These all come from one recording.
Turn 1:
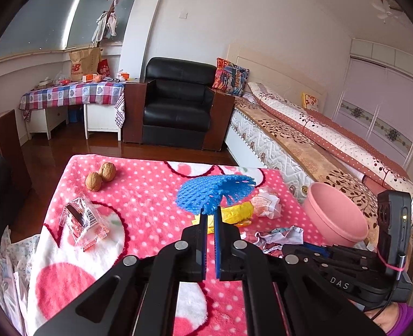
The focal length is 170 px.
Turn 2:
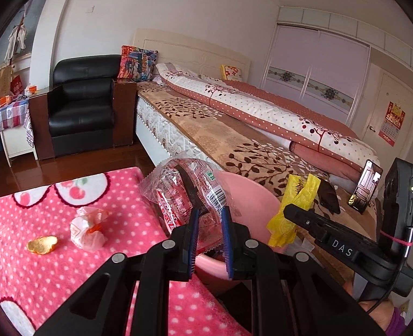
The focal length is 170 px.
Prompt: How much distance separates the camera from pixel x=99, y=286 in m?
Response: Pixel x=99, y=286 is at a depth of 0.046 m.

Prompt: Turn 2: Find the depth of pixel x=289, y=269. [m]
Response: The depth at pixel x=289, y=269 is 0.060 m.

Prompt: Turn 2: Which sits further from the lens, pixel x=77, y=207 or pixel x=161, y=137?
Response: Of the two, pixel x=161, y=137 and pixel x=77, y=207, the farther is pixel x=161, y=137.

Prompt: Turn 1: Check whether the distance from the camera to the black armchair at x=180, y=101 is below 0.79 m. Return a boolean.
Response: false

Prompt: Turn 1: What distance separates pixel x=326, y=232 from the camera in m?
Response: By my estimate, pixel x=326, y=232 is 0.266 m from the camera.

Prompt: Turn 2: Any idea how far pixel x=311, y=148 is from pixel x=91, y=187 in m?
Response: Pixel x=91, y=187 lies at a distance from pixel x=311, y=148 of about 0.640 m.

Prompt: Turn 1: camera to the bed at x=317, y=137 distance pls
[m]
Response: The camera sees the bed at x=317, y=137 at a depth of 0.801 m.

